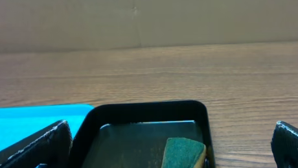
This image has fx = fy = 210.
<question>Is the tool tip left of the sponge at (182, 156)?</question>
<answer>Yes.</answer>
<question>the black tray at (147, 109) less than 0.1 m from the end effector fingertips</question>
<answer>No.</answer>
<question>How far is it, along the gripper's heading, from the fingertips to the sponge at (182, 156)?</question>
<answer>~0.110 m.</answer>
